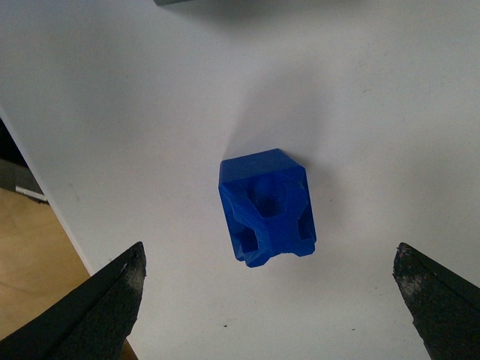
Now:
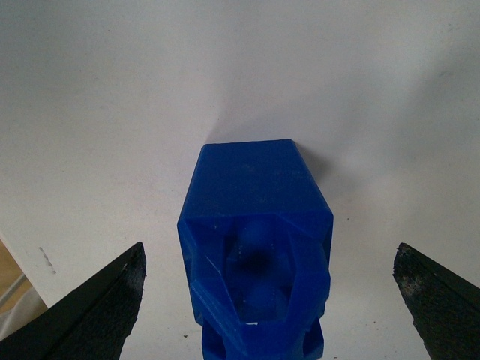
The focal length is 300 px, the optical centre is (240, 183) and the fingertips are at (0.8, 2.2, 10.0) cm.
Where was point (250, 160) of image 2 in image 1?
[253, 160]
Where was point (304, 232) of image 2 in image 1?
[290, 179]
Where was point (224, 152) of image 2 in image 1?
[236, 161]
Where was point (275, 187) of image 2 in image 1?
[270, 165]
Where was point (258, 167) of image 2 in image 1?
[259, 161]
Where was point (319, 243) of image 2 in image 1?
[299, 181]
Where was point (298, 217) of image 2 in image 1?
[284, 173]
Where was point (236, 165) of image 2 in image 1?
[245, 163]
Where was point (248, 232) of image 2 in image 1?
[259, 186]
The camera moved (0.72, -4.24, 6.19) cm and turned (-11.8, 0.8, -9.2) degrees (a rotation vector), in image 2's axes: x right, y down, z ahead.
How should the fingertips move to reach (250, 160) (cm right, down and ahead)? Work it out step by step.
Match in image 1: (253, 160)
Lens distortion: small
Corrected for the turn = (253, 160) rotated by (11.8, -0.8, 9.2) degrees = (258, 98)
Disparity in y = 98 − 160 = -62 px
Pixels from centre = 98 − 183 = -85 px
Depth = (focal length × move down − pixels from centre × move ahead) ÷ disparity = (300 × (-4.24) − (-85) × 6.19) ÷ (-62) = (-1272 − (-526.15)) ÷ (-62) = -745.85 ÷ (-62) = 12.0 cm
Right of the camera = (x − centre x) × depth ÷ focal length = (250 − 240) × 12.0 ÷ 300 = 0.4 cm
Down from the camera = (y − centre y) × depth ÷ focal length = (160 − 183) × 12.0 ÷ 300 = -0.9 cm
From the fingertips = (right, down, depth) − fingertips = (0.4, -0.9, 12.0) − (0.8, 2.2, 10.0) = (-0.4, -3.1, 2.0) cm
Would closing now pinch that exact spot? no
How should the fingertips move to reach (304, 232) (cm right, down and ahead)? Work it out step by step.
Match in image 1: (290, 179)
Lens distortion: small
Corrected for the turn = (290, 179) rotated by (11.8, -0.8, 9.2) degrees = (292, 124)
Disparity in y = 124 − 232 = -108 px
Pixels from centre = 124 − 183 = -59 px
Depth = (focal length × move down − pixels from centre × move ahead) ÷ disparity = (300 × (-4.24) − (-59) × 6.19) ÷ (-108) = (-1272 − (-365.21)) ÷ (-108) = -906.79 ÷ (-108) = 8.4 cm
Right of the camera = (x − centre x) × depth ÷ focal length = (304 − 240) × 8.4 ÷ 300 = 1.8 cm
Down from the camera = (y − centre y) × depth ÷ focal length = (232 − 183) × 8.4 ÷ 300 = 1.4 cm
From the fingertips = (right, down, depth) − fingertips = (1.8, 1.4, 8.4) − (0.8, 2.2, 10.0) = (1.0, -0.8, -1.6) cm
Would closing now pinch that exact spot? maybe
